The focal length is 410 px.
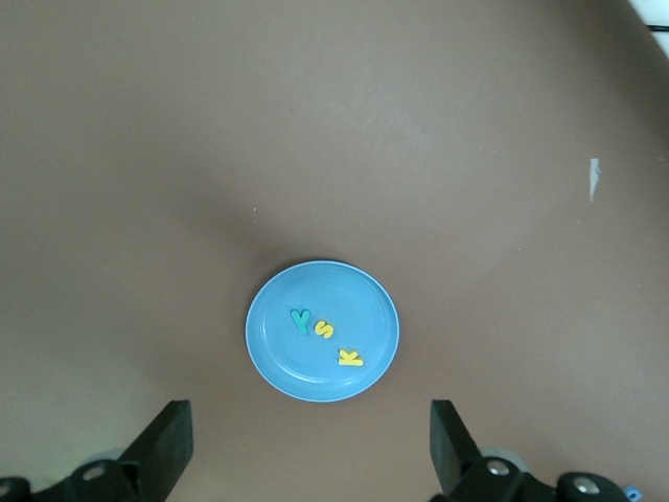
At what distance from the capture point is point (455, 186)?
1.655 feet

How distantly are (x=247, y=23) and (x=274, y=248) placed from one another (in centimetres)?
25.8

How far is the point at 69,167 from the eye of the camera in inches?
18.75

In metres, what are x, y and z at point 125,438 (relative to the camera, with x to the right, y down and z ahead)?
(-0.303, 0.262, 0.575)

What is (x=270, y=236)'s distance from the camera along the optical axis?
50.9 centimetres

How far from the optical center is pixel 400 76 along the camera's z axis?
0.468 m

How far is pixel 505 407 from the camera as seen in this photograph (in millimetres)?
592

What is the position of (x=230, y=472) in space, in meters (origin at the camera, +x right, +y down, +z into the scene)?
(-0.159, 0.322, 0.598)

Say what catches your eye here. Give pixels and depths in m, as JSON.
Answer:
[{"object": "blue plate", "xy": [323, 332], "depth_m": 0.538}]

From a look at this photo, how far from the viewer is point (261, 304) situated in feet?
1.708

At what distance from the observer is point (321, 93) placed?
1.537 ft

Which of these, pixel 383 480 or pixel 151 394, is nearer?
pixel 151 394

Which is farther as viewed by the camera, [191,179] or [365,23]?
[191,179]

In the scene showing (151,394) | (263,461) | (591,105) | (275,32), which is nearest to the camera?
(275,32)

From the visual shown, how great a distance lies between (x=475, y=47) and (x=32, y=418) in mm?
752

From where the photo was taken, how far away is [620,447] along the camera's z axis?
620mm

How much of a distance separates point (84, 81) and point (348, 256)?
366mm

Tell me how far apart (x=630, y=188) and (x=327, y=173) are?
0.390 meters
